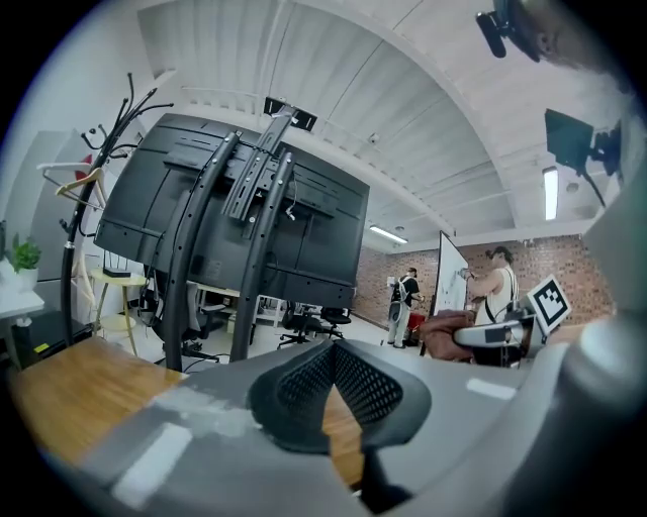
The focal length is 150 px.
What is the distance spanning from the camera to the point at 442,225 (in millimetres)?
2576

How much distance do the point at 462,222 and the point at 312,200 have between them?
11.315 ft

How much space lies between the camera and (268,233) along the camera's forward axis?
414 millimetres

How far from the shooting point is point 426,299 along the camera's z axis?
3.054 m

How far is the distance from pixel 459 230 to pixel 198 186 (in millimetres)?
4141

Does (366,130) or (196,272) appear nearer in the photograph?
(196,272)

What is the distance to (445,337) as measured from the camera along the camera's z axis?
0.584 ft

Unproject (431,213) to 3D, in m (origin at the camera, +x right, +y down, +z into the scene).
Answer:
(1.929, -0.911, 2.412)

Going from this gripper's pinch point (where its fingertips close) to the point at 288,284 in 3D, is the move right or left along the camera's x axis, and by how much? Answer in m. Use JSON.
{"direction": "left", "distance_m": 0.142}

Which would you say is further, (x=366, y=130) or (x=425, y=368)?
(x=366, y=130)

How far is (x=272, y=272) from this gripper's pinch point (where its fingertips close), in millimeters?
456

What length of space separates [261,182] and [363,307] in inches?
187.53

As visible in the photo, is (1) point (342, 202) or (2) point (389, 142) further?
(2) point (389, 142)

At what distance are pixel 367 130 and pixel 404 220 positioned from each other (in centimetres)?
214.8

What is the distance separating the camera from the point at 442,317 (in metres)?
0.195

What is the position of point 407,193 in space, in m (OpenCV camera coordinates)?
(1.321, -1.130, 2.172)

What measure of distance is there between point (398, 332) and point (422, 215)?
2331 mm

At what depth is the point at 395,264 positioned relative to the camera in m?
4.077

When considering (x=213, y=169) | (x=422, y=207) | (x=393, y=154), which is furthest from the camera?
(x=422, y=207)

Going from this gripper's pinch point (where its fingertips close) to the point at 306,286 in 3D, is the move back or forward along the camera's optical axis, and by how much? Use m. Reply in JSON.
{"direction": "forward", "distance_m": 0.448}

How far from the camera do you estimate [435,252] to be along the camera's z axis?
3.059 meters

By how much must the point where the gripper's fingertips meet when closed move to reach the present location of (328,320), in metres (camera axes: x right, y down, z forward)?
(0.023, 0.974, 2.491)

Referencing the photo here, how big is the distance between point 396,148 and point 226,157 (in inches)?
76.87

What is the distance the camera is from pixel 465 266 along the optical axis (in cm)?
142.9

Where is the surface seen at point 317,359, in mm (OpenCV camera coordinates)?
(-5, 61, 86)

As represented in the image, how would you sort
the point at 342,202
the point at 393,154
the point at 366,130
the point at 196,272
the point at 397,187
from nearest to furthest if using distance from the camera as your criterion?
the point at 196,272 < the point at 342,202 < the point at 366,130 < the point at 393,154 < the point at 397,187

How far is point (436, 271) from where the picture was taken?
2.979 metres
